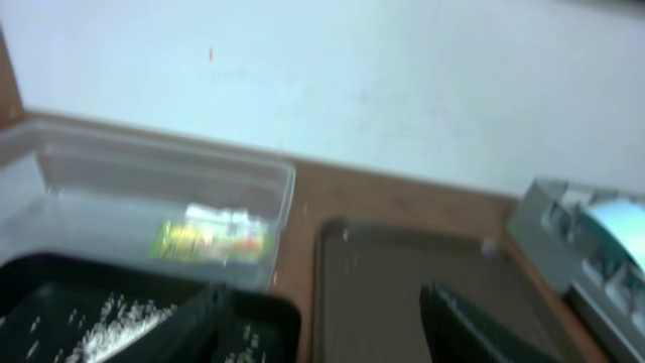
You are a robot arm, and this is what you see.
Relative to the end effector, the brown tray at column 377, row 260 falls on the right.
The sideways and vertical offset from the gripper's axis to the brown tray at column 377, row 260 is 7.0 centimetres right and 21.6 centimetres down.
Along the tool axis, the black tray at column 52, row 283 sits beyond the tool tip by 16.9 centimetres.
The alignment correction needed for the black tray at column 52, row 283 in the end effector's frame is 26.6 centimetres left and 15.7 centimetres down.
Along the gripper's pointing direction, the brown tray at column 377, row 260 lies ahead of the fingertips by 27.8 centimetres.
